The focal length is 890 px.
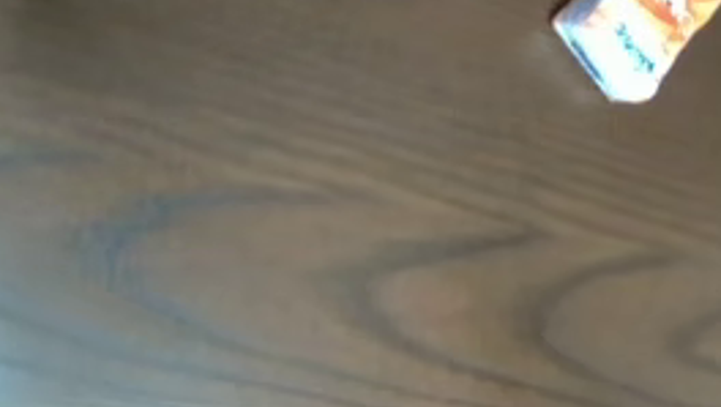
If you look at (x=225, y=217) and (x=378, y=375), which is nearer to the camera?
(x=225, y=217)

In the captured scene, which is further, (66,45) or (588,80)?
(588,80)

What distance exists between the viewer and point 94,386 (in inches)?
13.98

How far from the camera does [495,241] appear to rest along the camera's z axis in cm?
42.5

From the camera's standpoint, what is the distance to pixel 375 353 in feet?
1.325

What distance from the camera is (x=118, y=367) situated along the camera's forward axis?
14.13 inches

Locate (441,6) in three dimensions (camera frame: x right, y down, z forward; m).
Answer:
(0.037, -0.088, 0.406)

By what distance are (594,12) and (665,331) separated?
0.178 m

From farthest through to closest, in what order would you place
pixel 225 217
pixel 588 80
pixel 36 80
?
pixel 588 80, pixel 225 217, pixel 36 80

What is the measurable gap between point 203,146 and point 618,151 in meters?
0.212

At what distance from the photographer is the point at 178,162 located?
1.193 ft

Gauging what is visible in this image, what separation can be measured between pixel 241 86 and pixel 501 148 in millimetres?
129

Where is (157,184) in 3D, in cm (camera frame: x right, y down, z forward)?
(-8.2, -0.7, 36.1)

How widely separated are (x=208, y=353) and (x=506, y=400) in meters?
0.153

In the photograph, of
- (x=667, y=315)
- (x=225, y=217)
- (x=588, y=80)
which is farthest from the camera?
(x=667, y=315)

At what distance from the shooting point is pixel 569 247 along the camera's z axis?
44.2 cm

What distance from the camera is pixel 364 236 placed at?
398mm

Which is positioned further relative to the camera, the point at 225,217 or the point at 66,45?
the point at 225,217

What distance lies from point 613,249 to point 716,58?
0.118 m

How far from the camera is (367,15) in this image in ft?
1.285

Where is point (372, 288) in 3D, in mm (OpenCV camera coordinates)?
(6, 39, 401)

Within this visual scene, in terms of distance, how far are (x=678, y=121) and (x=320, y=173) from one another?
0.201 meters

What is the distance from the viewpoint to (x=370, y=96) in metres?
0.395
